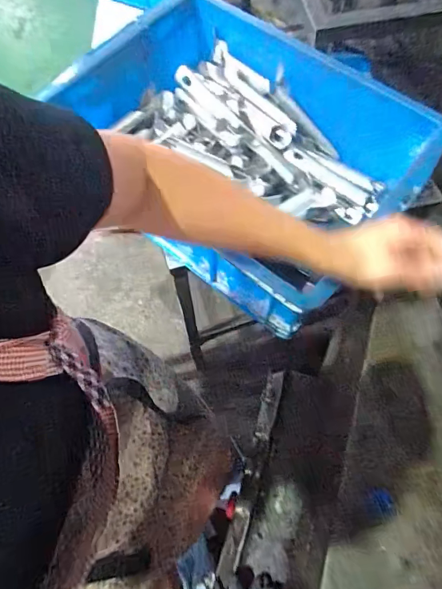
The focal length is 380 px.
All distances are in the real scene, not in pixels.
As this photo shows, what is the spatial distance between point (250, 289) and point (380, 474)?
0.896 feet

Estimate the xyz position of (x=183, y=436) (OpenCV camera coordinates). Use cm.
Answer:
(-5.6, 21.3, 57.2)

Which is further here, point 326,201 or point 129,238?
point 129,238

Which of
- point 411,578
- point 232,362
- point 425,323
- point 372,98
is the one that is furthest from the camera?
point 232,362

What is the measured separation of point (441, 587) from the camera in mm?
363

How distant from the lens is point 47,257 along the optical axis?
0.25m

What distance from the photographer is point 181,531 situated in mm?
579

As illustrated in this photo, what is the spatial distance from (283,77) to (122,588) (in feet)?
2.45

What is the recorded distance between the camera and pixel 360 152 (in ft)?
2.00

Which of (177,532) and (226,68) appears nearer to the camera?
(177,532)

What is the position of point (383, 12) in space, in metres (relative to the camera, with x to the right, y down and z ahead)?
(0.356, -0.619, 0.814)

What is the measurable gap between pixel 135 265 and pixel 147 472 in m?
0.92

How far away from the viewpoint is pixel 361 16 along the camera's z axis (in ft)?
2.69

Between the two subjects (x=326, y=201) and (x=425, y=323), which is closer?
(x=425, y=323)

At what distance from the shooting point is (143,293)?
1.30m

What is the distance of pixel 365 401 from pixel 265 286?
175 millimetres

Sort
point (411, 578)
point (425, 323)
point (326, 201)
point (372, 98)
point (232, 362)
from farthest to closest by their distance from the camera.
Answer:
point (232, 362), point (326, 201), point (372, 98), point (425, 323), point (411, 578)

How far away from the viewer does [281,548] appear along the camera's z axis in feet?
1.76

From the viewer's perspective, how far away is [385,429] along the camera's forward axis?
1.362 feet

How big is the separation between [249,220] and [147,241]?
1041mm

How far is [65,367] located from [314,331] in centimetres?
101.2

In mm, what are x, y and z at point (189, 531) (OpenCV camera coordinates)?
(-48, 365, 589)

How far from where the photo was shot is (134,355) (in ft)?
1.64
